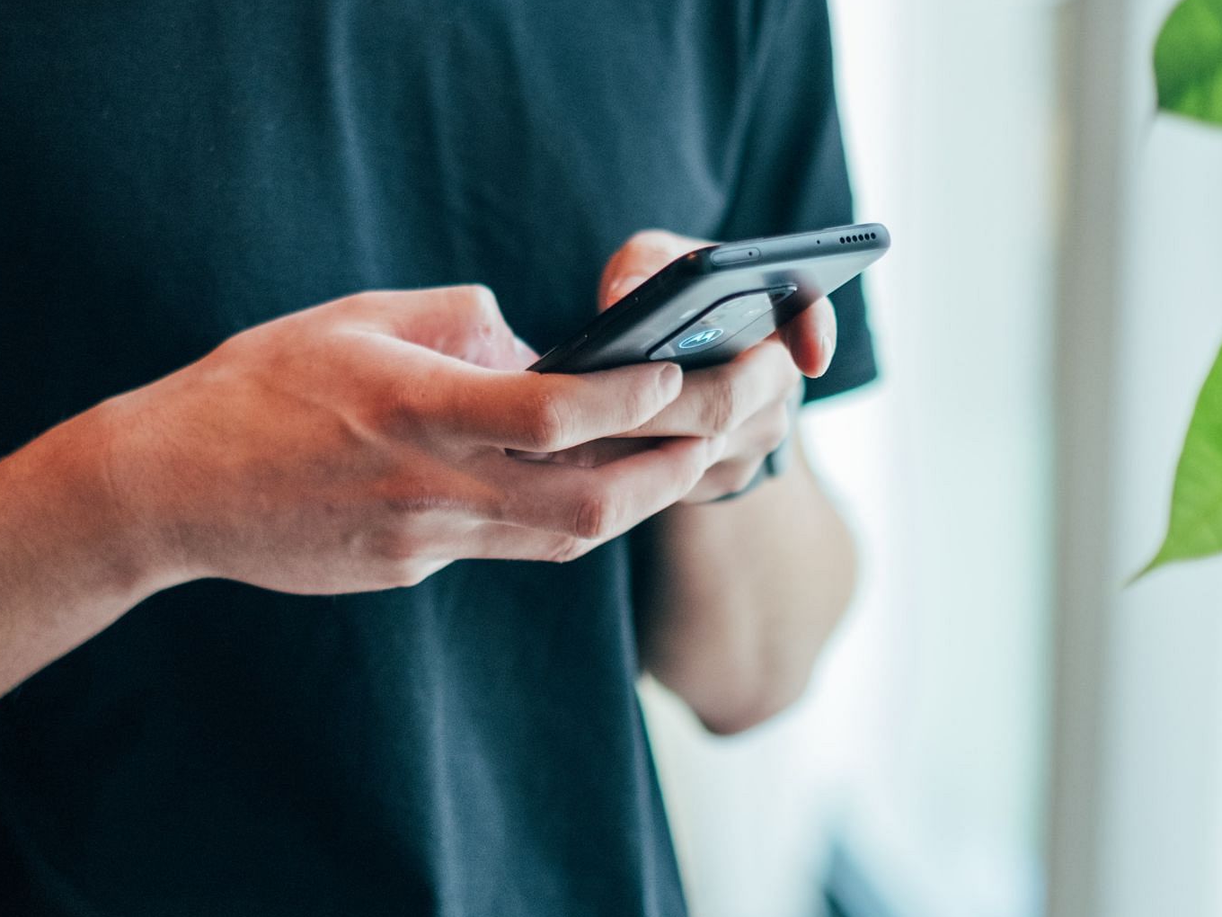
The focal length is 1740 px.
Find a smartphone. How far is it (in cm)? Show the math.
Position in the image: (721, 301)
Edge pixels: (529, 367), (889, 235)
Size in the image = √((889 − 529)² + (367 − 235)²) = 383 px
True size ≈ 11.5 cm
Distance = focal length × true size ÷ size in the image = 1740 × 11.5 ÷ 383 = 52.2 cm
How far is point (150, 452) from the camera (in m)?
0.589
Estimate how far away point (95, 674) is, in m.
0.690
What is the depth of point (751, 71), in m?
0.777
